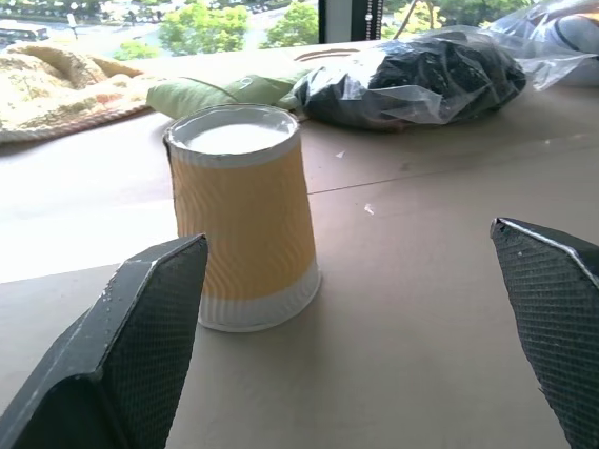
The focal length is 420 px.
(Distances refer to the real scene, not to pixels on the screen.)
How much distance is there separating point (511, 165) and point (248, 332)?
0.773 ft

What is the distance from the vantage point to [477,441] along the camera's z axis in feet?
0.452

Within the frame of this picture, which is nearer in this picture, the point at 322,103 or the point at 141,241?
the point at 141,241

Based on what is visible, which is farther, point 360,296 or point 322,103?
point 322,103

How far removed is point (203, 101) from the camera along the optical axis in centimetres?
35.1

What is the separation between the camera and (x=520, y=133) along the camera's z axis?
1.150ft

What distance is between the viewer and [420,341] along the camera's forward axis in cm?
17.5

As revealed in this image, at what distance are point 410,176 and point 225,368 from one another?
191 millimetres

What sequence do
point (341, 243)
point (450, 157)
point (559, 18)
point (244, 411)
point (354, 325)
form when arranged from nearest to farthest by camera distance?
1. point (244, 411)
2. point (354, 325)
3. point (341, 243)
4. point (450, 157)
5. point (559, 18)

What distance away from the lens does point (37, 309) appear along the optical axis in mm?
193

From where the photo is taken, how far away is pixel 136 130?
366 millimetres

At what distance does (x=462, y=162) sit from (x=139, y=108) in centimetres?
29.2

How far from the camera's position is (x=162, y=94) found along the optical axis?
1.237ft

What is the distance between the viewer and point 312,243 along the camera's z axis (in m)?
0.185

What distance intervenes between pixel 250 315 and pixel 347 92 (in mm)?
225

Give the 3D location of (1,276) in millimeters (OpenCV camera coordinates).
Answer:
(-150, 26, 212)

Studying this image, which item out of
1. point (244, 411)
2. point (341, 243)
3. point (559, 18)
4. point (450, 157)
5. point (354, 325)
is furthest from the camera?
point (559, 18)

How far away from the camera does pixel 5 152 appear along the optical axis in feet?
1.090

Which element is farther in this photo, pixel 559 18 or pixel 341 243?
pixel 559 18

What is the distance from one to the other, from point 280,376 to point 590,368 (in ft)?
0.389

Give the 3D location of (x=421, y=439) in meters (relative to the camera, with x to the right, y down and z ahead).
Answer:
(0.042, 0.074, 0.140)

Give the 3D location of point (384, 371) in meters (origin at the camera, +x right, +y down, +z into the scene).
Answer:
(0.034, 0.058, 0.163)

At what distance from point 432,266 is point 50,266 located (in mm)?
198
